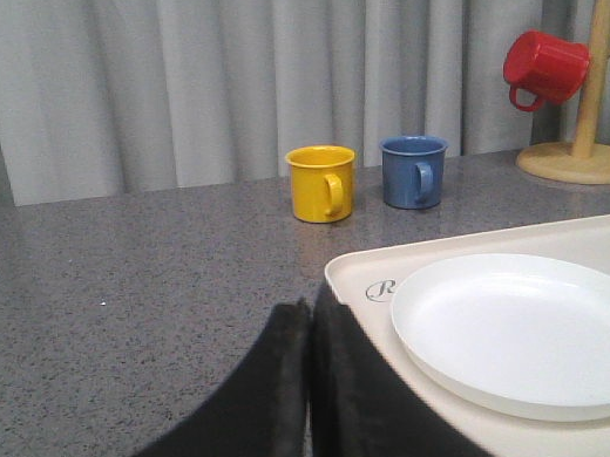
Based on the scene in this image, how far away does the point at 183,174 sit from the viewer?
773 millimetres

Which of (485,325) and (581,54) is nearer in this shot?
(485,325)

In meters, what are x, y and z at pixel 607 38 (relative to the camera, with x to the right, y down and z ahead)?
(0.369, -0.233, 0.698)

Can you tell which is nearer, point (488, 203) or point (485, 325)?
point (485, 325)

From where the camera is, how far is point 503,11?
0.79 m

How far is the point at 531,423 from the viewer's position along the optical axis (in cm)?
33.6

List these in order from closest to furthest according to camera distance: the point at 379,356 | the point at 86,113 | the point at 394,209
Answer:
the point at 379,356
the point at 394,209
the point at 86,113

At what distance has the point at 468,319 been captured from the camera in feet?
1.44

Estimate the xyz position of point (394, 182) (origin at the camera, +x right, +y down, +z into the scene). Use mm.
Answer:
(104, -54, 661)

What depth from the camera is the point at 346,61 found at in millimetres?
782

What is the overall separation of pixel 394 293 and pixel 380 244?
0.14 metres

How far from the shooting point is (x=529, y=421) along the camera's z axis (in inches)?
13.33

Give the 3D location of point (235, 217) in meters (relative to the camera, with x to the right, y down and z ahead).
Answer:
(-0.081, -0.013, 0.668)

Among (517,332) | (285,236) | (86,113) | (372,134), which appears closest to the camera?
(517,332)

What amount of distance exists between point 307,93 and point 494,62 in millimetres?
276

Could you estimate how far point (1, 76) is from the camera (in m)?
0.68

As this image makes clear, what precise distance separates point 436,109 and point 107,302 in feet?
1.75

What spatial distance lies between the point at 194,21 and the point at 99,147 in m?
0.20

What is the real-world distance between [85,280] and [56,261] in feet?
0.20

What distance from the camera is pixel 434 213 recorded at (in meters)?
0.65

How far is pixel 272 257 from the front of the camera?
56.4 cm

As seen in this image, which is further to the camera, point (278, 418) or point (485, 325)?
point (485, 325)

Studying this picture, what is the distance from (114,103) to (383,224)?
377 millimetres
